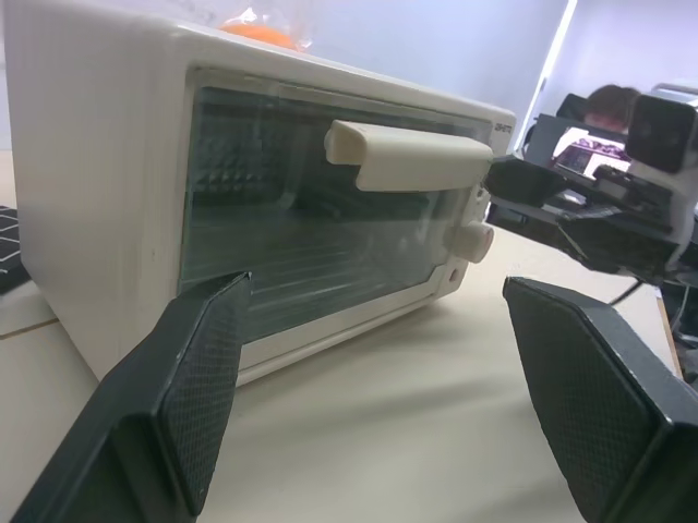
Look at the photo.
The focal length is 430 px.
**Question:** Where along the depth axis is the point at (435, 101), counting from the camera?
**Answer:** It's about 24.0 cm away.

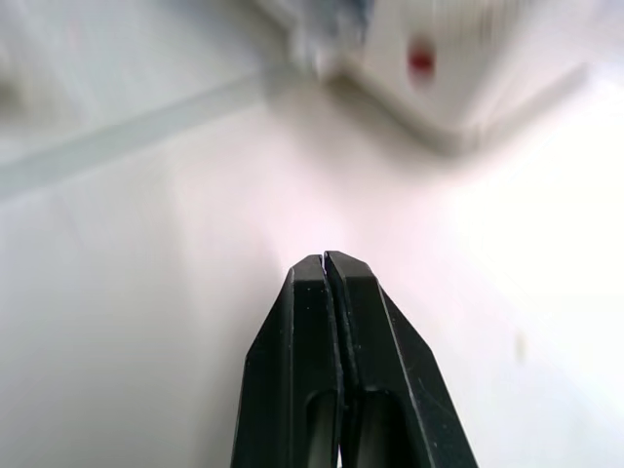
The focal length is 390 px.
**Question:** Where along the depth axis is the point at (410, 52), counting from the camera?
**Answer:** It's about 13.4 cm away.

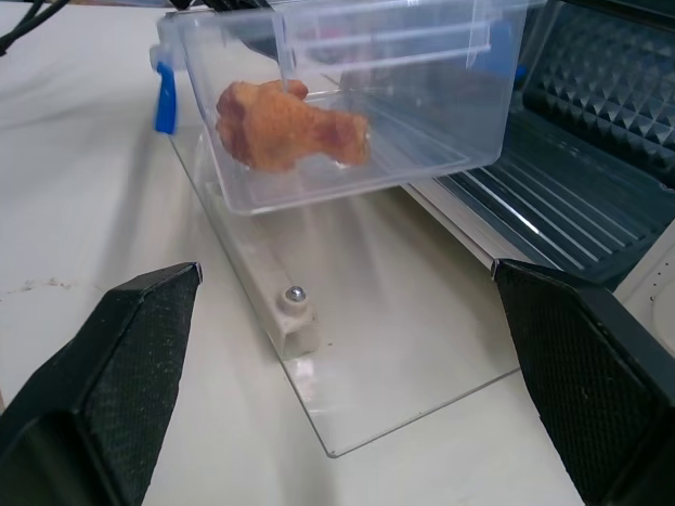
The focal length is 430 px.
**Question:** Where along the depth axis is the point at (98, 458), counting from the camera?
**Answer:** It's about 5.7 cm away.

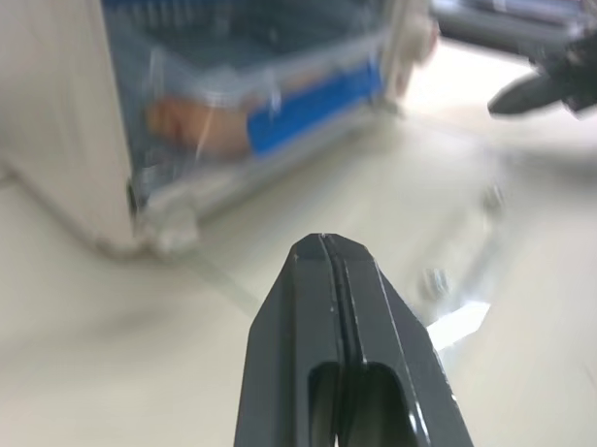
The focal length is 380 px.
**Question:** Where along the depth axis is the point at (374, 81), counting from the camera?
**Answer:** It's about 30.2 cm away.

